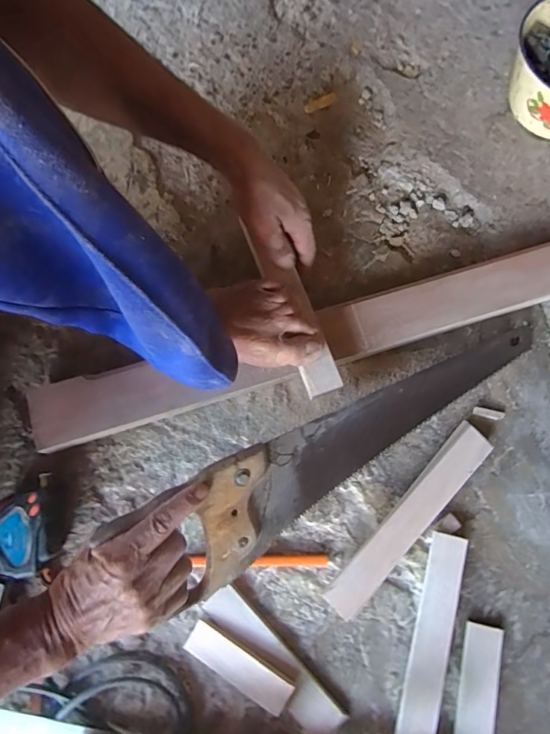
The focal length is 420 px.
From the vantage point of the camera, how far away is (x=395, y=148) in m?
0.60

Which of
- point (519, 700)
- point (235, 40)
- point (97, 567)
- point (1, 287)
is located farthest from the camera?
point (235, 40)

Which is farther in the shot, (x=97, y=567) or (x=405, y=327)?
(x=405, y=327)

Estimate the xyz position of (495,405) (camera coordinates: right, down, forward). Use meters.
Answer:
(0.267, 0.047, 0.497)

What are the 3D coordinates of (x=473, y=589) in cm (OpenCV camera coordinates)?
(21.8, 24.4, 44.6)

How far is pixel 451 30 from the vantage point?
648 mm

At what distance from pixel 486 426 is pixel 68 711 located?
1.759ft

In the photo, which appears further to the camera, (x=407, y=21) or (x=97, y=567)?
(x=407, y=21)

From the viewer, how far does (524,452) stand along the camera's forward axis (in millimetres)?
482

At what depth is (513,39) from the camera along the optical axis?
635 mm

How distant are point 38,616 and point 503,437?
49.4 cm

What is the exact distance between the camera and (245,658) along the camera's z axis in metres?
0.43

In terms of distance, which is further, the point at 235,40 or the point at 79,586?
the point at 235,40

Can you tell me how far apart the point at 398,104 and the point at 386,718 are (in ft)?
2.54

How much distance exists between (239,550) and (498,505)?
0.972 feet

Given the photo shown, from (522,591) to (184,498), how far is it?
38.0cm

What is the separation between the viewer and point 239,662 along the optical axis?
435mm

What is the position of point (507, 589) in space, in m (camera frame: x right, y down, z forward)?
(0.255, 0.244, 0.445)

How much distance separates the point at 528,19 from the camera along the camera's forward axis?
556mm

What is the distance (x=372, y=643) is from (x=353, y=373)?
29.4cm

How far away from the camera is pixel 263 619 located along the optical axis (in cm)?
45.1

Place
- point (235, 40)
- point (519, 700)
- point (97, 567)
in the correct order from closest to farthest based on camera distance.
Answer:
point (97, 567)
point (519, 700)
point (235, 40)

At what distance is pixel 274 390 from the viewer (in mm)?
515
